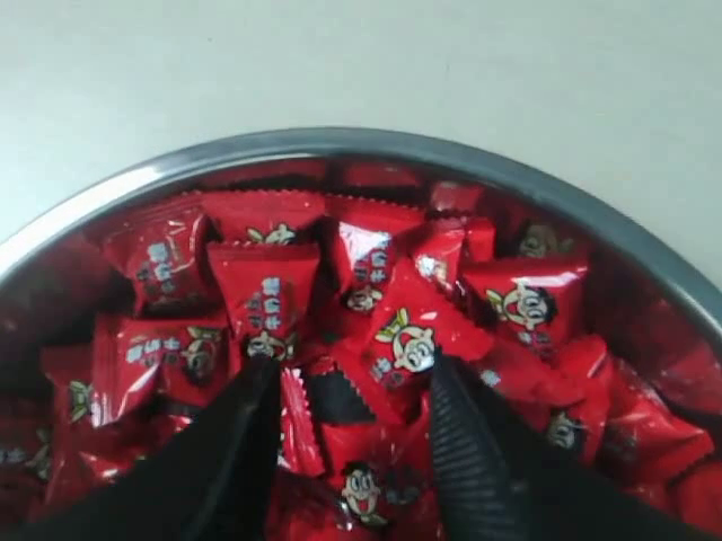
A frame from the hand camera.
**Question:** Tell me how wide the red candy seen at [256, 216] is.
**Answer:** Just about 1.3 centimetres.

